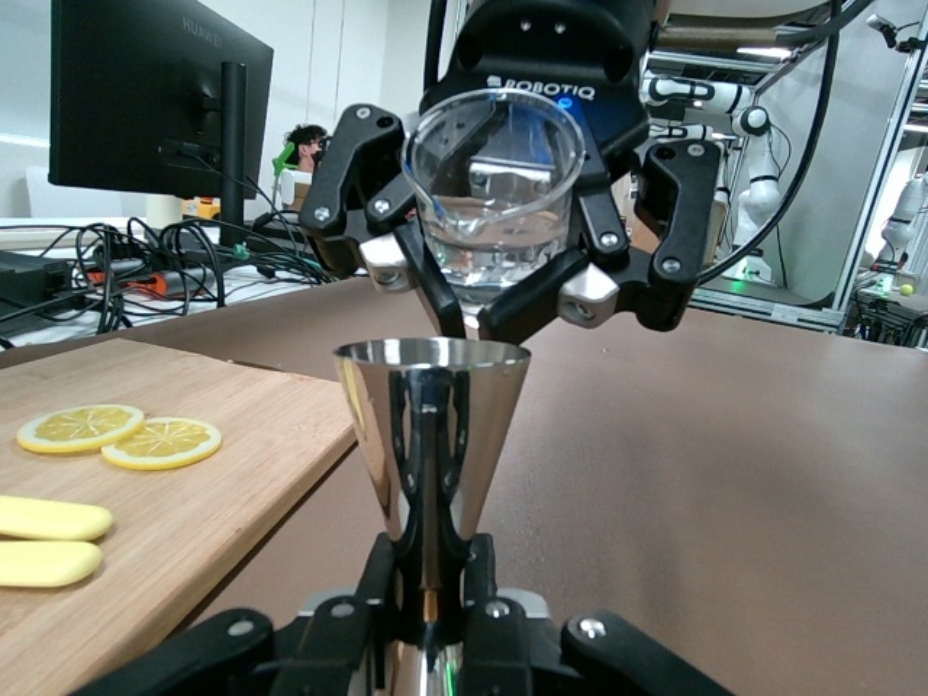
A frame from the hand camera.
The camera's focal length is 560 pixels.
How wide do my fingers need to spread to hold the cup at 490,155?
About 6.3cm
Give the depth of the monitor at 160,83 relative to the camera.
About 87.5cm
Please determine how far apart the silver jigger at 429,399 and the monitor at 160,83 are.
About 100.3cm
